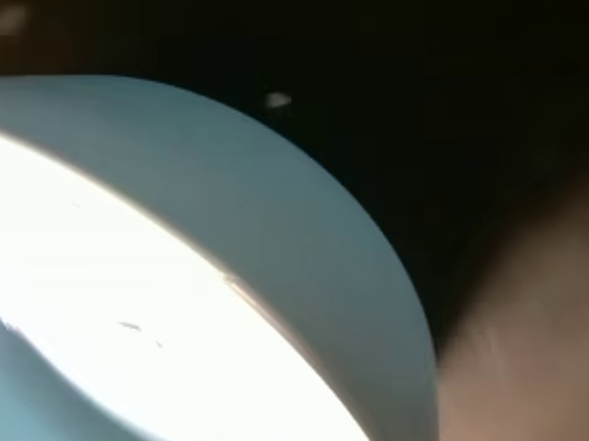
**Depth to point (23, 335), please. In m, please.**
0.149 m.

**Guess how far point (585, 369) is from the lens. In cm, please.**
12.0 cm.

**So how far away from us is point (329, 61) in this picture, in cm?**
11.2 cm.

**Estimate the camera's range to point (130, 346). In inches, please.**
5.5 in.

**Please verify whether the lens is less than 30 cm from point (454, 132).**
Yep.

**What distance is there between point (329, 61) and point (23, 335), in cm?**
8.6 cm.

